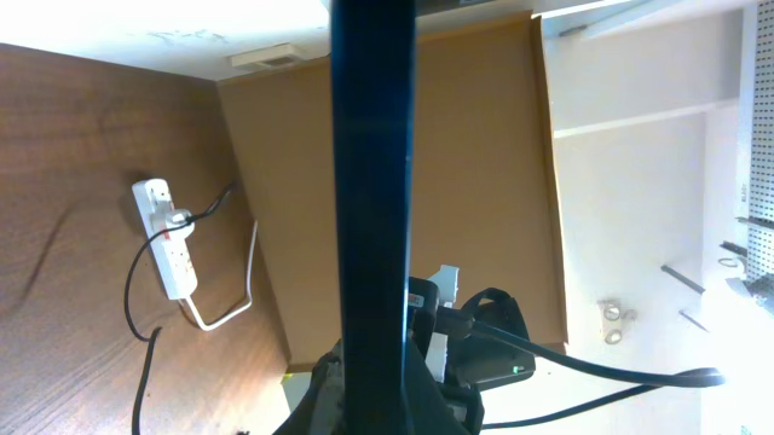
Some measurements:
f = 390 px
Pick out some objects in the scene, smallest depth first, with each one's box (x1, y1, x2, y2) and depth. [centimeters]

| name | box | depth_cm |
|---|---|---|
| white power strip | [132, 179, 197, 300] | 63.3 |
| brown cardboard panel | [220, 16, 566, 365] | 96.6 |

